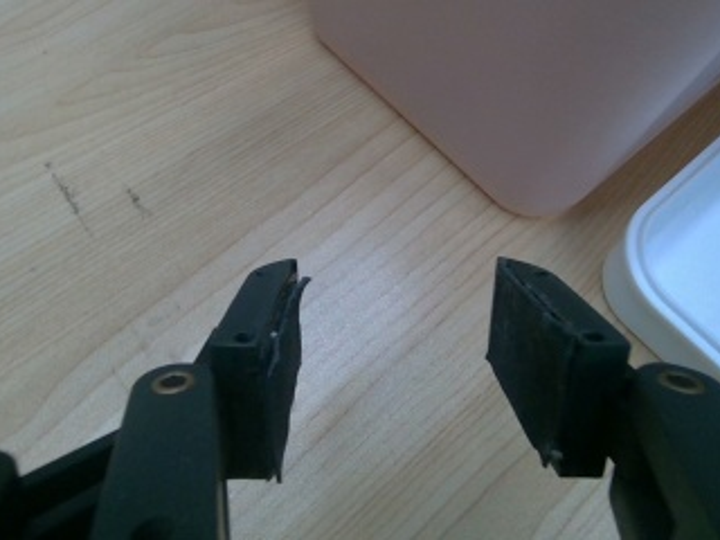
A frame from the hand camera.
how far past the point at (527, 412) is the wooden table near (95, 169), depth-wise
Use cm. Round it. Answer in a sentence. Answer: The depth offset of the wooden table near (95, 169) relative to the point at (527, 412) is 11 centimeters.
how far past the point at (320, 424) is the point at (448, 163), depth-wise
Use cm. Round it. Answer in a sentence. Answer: The depth offset of the point at (448, 163) relative to the point at (320, 424) is 4 centimeters.
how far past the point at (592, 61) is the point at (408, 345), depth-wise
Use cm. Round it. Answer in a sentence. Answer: The depth offset of the point at (408, 345) relative to the point at (592, 61) is 4 centimeters.
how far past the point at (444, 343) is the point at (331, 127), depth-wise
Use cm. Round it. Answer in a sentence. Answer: The depth offset of the point at (331, 127) relative to the point at (444, 343) is 3 centimeters.
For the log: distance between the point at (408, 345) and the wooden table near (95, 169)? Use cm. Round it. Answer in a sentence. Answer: Measured in 3D, the distance from the point at (408, 345) to the wooden table near (95, 169) is 14 centimeters.
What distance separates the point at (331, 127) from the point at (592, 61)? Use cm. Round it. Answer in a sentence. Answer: The segment joining the point at (331, 127) and the point at (592, 61) has a length of 10 centimeters.
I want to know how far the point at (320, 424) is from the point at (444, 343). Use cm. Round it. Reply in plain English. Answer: Straight-line distance, the point at (320, 424) to the point at (444, 343): 5 centimeters.
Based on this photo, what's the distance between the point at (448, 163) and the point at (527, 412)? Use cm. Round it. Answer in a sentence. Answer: The distance from the point at (448, 163) to the point at (527, 412) is 13 centimeters.
